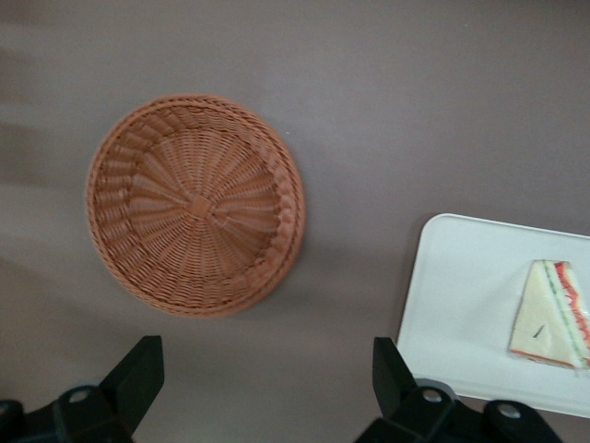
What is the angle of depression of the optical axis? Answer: Approximately 82 deg
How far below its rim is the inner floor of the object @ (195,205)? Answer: Approximately 4.7 cm
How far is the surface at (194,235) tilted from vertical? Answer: Approximately 89 deg
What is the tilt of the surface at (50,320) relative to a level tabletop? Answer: Approximately 0 deg
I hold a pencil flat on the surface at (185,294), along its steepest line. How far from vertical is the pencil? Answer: Approximately 35 deg
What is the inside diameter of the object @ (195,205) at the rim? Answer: Approximately 27.4 cm
